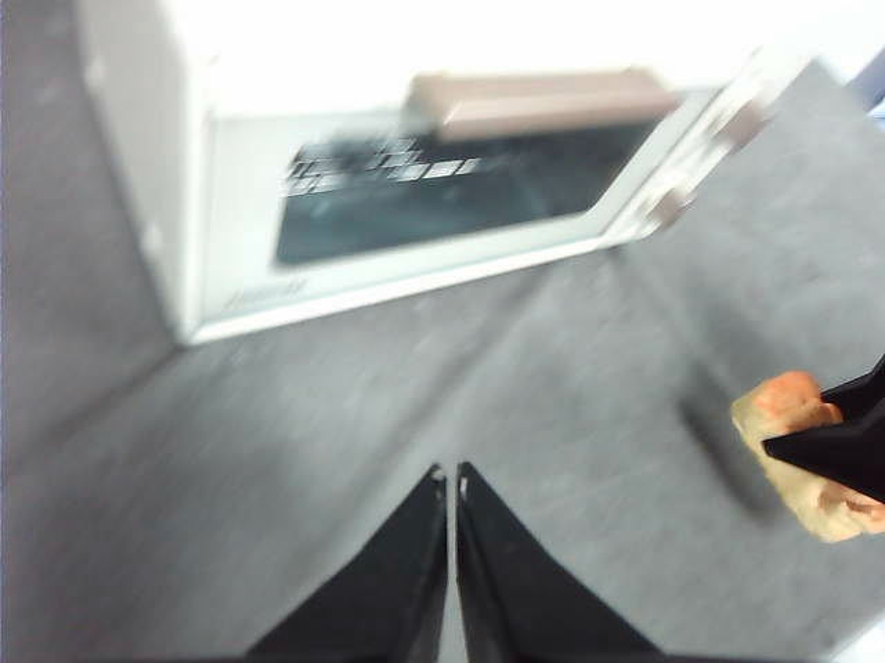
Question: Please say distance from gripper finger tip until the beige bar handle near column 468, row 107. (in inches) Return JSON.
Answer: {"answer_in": 6.1}

